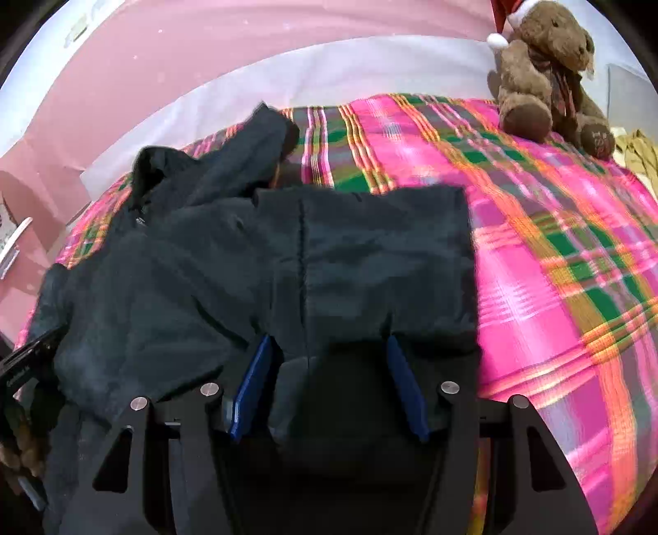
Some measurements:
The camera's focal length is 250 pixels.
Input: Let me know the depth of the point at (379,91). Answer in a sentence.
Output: The estimated depth of the point at (379,91) from the camera is 493 millimeters.
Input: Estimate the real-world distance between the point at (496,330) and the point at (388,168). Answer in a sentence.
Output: Going straight from the point at (496,330) to the point at (388,168) covers 227 millimeters.
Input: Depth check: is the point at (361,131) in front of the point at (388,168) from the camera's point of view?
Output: no
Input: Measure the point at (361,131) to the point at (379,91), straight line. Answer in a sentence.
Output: The actual distance between the point at (361,131) and the point at (379,91) is close to 245 millimeters.
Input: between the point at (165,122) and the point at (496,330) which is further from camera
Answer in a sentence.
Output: Between the point at (496,330) and the point at (165,122), the one that lies farther from the camera is the point at (165,122).
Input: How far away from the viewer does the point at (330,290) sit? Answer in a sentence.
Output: Measured from the camera, the point at (330,290) is 119 millimeters away.
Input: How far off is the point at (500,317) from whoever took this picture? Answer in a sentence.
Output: The point at (500,317) lies at roughly 134 millimeters from the camera.
